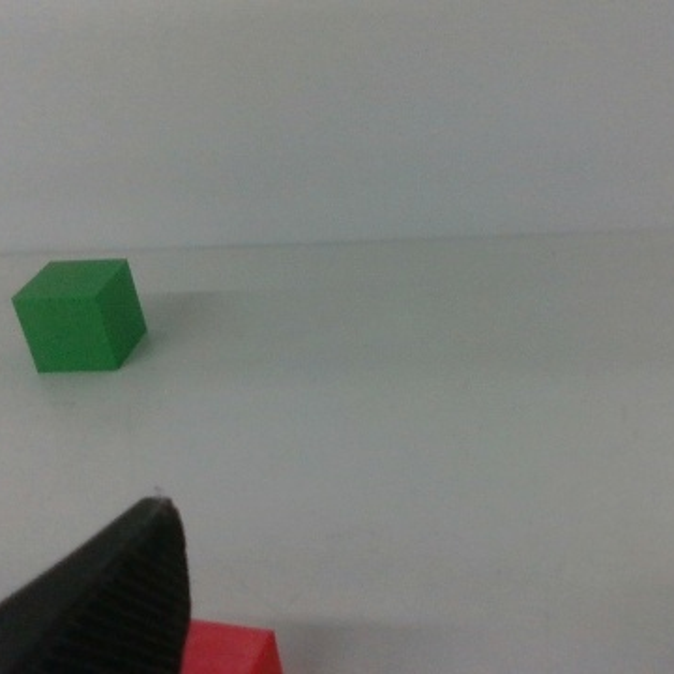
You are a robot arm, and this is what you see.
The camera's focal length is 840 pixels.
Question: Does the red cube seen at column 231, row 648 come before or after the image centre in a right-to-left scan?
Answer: after

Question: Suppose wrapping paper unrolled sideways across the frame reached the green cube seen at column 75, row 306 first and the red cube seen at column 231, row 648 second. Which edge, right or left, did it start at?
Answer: left

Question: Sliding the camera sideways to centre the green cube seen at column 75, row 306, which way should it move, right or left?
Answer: left

